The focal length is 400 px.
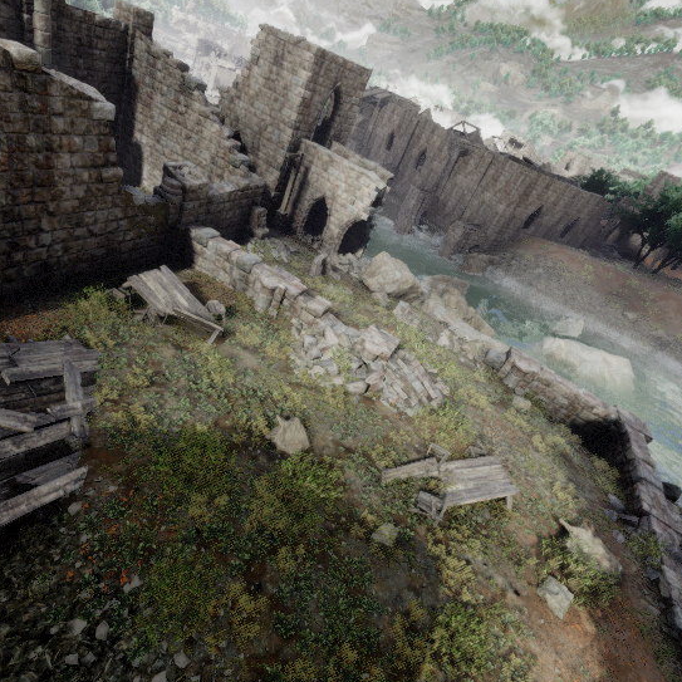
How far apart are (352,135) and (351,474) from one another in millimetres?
65806

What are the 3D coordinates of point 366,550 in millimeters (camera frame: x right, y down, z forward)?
(521, 4578, 9062)

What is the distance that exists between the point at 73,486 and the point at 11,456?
1.26m

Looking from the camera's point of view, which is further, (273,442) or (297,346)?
(297,346)

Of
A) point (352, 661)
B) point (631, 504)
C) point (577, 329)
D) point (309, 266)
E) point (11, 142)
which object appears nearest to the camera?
point (352, 661)

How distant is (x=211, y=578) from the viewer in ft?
24.7

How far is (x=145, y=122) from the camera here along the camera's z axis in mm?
20837

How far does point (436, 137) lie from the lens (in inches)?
1983

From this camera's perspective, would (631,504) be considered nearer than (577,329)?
Yes

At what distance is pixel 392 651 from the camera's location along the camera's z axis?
765cm

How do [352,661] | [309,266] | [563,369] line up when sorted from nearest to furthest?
[352,661] < [309,266] < [563,369]

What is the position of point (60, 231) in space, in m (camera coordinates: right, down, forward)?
(-8.70, -3.41, 11.86)

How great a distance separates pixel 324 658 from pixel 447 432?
7.53 m

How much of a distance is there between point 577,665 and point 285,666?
601cm

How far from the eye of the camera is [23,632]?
6026mm

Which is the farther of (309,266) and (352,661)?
(309,266)

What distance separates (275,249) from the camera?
2087 centimetres

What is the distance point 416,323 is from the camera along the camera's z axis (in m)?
19.2

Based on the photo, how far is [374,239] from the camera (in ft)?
138

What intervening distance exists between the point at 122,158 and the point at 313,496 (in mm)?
22862

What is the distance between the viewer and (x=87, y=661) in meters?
6.00

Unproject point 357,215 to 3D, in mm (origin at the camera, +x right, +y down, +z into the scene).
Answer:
(888, -7310, 23041)

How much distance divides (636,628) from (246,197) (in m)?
20.3
